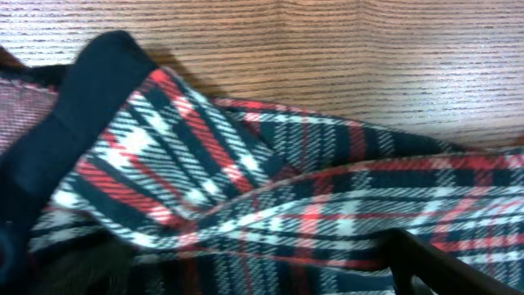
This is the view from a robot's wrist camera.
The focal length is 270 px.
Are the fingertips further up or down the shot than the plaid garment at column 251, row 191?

down

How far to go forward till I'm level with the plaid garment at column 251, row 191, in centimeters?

0.9 cm

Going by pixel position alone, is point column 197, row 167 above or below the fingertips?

above

